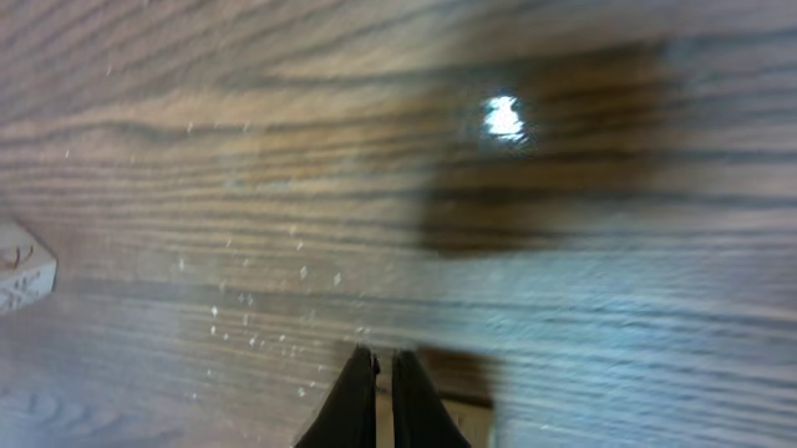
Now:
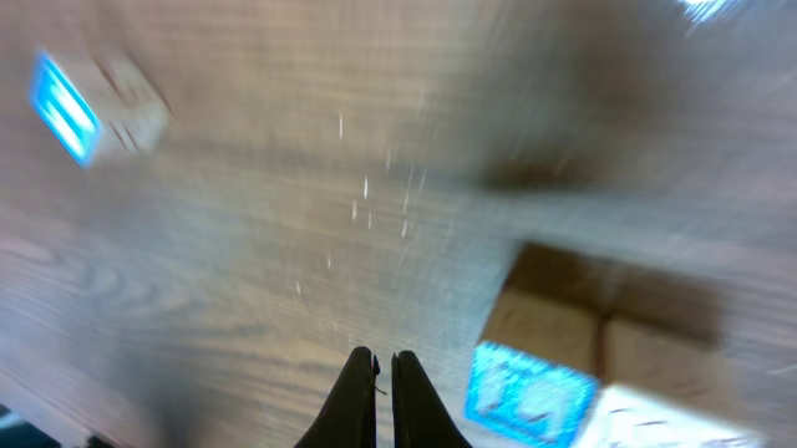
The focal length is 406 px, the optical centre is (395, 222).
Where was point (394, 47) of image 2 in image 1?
[195, 198]
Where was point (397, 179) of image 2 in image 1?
[233, 299]
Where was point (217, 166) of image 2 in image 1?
[103, 299]
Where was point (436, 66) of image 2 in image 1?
[228, 210]
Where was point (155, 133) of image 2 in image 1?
[47, 278]
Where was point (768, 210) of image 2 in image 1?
[489, 301]
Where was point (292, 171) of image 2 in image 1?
[157, 299]
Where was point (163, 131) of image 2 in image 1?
[56, 274]
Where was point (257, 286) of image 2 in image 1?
[163, 397]
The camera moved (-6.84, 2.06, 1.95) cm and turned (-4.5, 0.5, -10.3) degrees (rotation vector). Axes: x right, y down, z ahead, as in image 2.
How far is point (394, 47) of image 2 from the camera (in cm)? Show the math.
Same point in image 1: (195, 198)
Lens distortion: small
Without the rotation = (195, 198) rotated by (4.5, -0.5, 10.3) degrees = (199, 129)
Disparity in x = 199 - 394 = -195 px
Pixels from centre = 199 - 395 = -196 px
Depth = (focal length * move right - pixels from centre * move ahead) / disparity = (406 * (-6.84) - (-196) * 1.95) / (-195) = (-2777.04 - (-382.2)) / (-195) = -2394.84 / (-195) = 12.3 cm
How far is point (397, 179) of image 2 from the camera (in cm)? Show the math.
Same point in image 1: (233, 299)
Lens distortion: small
Without the rotation = (233, 299) rotated by (4.5, -0.5, 10.3) degrees = (222, 237)
Disparity in x = 222 - 397 = -175 px
Pixels from centre = 222 - 395 = -173 px
Depth = (focal length * move right - pixels from centre * move ahead) / disparity = (406 * (-6.84) - (-173) * 1.95) / (-175) = (-2777.04 - (-337.35)) / (-175) = -2439.69 / (-175) = 13.9 cm
